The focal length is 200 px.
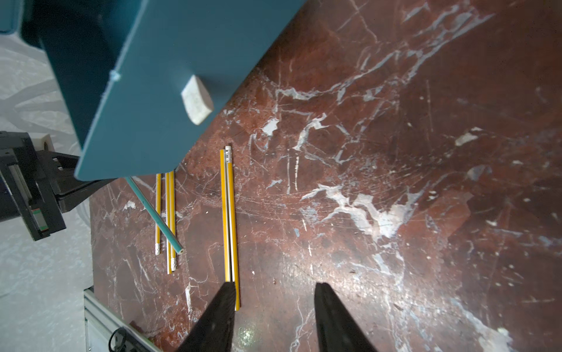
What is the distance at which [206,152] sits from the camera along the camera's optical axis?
0.268 meters

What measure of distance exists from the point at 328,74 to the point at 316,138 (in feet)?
0.178

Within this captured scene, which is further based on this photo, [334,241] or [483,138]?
[334,241]

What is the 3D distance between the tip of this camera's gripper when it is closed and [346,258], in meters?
0.107

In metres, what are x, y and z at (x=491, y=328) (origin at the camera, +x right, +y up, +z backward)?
(0.145, -0.094, -0.132)

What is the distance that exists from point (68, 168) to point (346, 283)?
13.81 inches

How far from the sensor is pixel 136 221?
0.376 metres

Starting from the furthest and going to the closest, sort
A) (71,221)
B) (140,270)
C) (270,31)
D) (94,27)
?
(71,221) > (140,270) > (94,27) > (270,31)

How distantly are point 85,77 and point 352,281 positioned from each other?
0.291m

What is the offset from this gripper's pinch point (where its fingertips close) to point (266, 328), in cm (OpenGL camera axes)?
(-1.0, -11.2, -13.2)

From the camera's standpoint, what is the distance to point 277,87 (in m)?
0.208

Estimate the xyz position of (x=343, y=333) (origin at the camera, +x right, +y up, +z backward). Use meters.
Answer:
(0.022, -0.047, -0.063)

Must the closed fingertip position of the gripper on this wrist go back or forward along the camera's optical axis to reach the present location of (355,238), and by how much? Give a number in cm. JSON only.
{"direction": "forward", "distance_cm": 7.9}

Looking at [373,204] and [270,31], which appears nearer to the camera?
[270,31]

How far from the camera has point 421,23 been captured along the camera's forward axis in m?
0.144

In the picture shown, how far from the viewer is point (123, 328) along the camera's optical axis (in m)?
0.408

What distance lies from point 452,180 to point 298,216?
0.124 meters

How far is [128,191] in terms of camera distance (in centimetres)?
38.9

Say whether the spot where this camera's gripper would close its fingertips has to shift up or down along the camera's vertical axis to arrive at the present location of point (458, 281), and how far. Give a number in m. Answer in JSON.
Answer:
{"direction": "down", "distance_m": 0.018}

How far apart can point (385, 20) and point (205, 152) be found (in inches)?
9.06

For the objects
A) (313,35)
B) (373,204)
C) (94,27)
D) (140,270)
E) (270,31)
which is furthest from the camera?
(140,270)

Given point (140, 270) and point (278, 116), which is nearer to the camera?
point (278, 116)

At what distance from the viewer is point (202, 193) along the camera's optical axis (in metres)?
0.275

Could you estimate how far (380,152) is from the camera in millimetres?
162

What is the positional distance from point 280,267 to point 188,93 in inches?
7.01

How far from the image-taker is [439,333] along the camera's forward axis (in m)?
0.146

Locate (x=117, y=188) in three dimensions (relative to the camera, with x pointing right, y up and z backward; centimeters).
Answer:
(-32.5, -2.2, -41.1)
